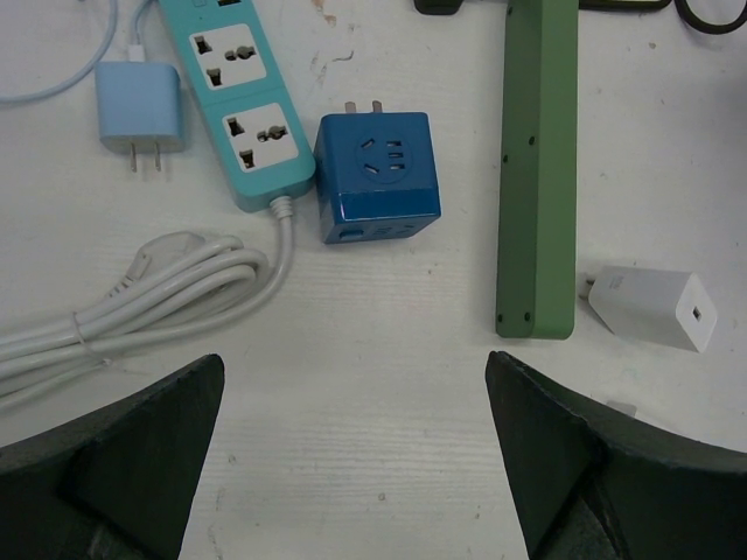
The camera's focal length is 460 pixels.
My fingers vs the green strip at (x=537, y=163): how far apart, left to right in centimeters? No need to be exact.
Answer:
Right: 10 cm.
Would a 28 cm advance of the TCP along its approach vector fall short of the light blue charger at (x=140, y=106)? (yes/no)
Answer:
No.
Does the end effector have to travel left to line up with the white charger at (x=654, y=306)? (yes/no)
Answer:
No.
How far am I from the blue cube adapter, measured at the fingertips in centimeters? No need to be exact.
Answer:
12 cm.
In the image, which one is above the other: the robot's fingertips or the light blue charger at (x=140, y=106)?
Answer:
The light blue charger at (x=140, y=106).
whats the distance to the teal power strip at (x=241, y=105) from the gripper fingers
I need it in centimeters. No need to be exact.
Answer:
18 cm.
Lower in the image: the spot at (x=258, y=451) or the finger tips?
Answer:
The spot at (x=258, y=451).
